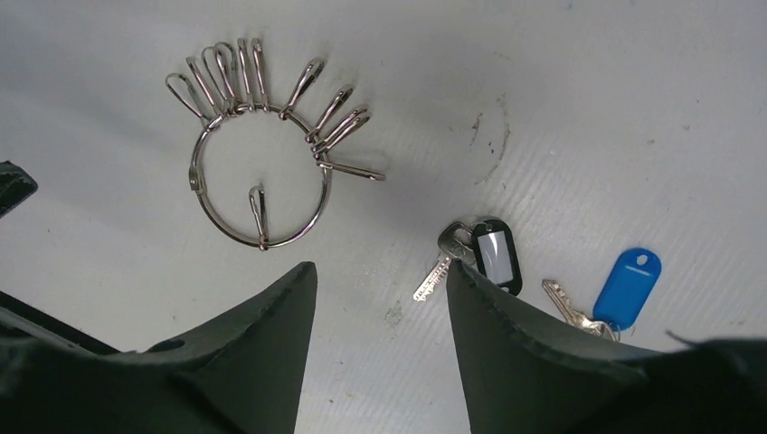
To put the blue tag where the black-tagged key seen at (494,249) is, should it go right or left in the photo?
Left.
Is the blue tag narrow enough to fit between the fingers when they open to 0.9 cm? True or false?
False.
